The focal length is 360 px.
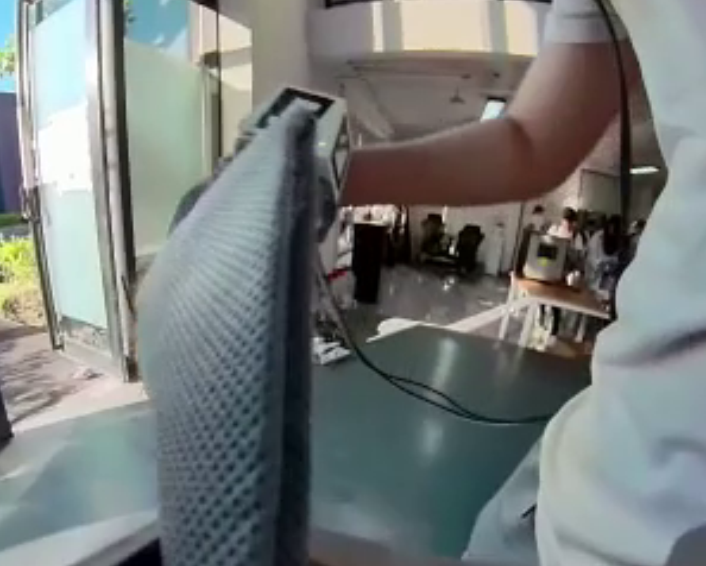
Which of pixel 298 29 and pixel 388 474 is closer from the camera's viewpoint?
pixel 388 474

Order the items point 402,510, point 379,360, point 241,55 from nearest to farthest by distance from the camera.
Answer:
point 402,510
point 241,55
point 379,360

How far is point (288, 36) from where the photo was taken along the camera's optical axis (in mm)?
2724

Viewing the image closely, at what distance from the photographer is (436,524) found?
4.407ft

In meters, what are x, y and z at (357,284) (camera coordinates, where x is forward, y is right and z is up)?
(5.135, 0.067, -0.015)

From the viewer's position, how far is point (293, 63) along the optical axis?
2.854 metres

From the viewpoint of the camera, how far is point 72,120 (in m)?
1.427

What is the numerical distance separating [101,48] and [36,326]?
2.270m

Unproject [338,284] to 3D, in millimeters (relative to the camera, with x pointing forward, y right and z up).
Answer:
(4377, -161, -12)

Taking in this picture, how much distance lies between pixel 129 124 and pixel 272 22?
145.8 cm

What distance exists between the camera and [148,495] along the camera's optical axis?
103.8 centimetres

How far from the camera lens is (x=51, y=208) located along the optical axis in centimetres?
157.2

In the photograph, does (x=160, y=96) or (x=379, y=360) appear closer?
(x=160, y=96)

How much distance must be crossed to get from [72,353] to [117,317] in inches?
23.59

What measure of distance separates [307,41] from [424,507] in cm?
352.8

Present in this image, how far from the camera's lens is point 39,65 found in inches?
54.60

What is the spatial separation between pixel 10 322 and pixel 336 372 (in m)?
2.830

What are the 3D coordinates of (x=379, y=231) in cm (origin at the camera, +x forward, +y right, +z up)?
(525.2, 36.4, 69.5)

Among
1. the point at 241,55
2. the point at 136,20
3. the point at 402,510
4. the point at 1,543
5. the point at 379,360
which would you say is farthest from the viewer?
the point at 379,360

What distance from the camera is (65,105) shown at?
141.6 cm

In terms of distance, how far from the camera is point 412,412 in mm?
2147

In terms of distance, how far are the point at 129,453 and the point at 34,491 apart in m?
0.444

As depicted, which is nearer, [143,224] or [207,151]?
[143,224]
